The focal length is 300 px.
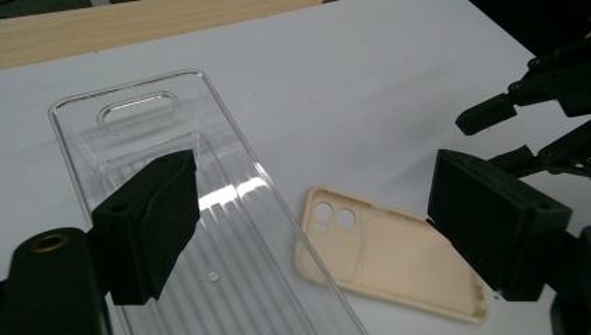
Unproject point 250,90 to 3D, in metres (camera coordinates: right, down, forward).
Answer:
(-0.048, -0.082, 0.320)

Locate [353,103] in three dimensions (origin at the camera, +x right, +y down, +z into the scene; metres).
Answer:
(0.066, -0.073, 0.345)

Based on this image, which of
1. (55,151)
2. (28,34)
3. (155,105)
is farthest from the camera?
(28,34)

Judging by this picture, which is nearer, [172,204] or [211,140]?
[172,204]

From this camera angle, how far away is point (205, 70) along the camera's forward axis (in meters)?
0.32

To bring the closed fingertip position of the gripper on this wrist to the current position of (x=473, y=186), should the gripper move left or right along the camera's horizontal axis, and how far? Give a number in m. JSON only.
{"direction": "right", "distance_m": 0.039}

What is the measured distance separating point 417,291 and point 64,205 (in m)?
0.28

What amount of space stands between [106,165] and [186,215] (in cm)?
19.4

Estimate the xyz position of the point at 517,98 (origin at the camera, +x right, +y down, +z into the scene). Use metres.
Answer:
(0.173, -0.054, 0.233)

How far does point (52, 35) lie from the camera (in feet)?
1.03

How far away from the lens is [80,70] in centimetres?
28.4

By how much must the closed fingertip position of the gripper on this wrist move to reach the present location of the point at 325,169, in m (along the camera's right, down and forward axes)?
(0.019, 0.000, 0.181)

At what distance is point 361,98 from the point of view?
0.35m

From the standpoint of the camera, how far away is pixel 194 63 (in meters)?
0.32

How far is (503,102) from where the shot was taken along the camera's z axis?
23.6 cm

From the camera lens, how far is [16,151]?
233 mm

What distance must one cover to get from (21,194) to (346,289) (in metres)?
0.25

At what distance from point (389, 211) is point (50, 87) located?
0.33 m

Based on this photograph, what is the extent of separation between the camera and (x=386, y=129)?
33.8 centimetres

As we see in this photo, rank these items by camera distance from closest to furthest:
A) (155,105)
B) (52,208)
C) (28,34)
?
(52,208) → (155,105) → (28,34)

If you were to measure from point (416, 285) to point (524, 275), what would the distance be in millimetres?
204

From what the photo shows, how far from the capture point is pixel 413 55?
419 mm

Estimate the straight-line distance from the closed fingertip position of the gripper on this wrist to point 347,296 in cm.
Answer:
16.5

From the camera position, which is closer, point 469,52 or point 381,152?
point 381,152

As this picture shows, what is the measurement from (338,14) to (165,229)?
16.77 inches

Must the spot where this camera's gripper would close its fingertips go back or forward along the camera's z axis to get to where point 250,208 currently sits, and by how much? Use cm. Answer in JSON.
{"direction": "forward", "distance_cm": 14.3}

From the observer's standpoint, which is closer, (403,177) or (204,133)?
(204,133)
